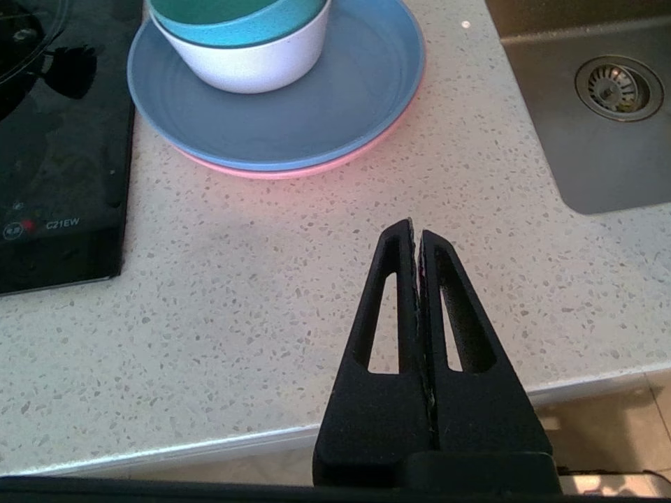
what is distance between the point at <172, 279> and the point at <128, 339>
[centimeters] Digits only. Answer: 4.4
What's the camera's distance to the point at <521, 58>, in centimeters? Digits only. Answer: 64.2
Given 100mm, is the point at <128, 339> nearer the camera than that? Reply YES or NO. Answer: NO.
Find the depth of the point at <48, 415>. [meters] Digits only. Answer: 0.271
